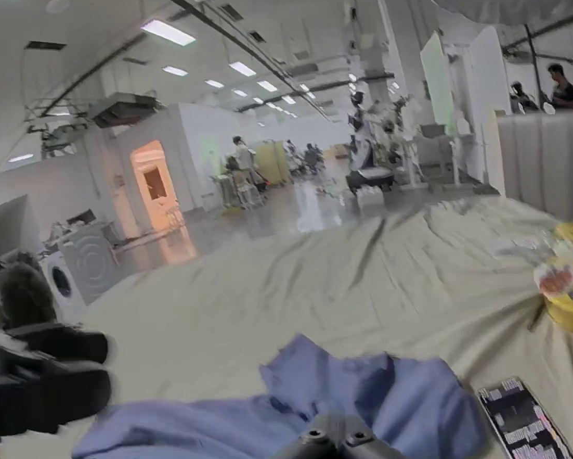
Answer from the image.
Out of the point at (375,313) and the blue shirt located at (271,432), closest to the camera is the blue shirt located at (271,432).
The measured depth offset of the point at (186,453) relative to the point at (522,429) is 11 cm.
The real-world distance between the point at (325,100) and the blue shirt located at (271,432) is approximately 758 cm.
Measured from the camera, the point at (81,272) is 239 cm away.
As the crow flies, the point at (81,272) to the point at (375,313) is 283 cm.
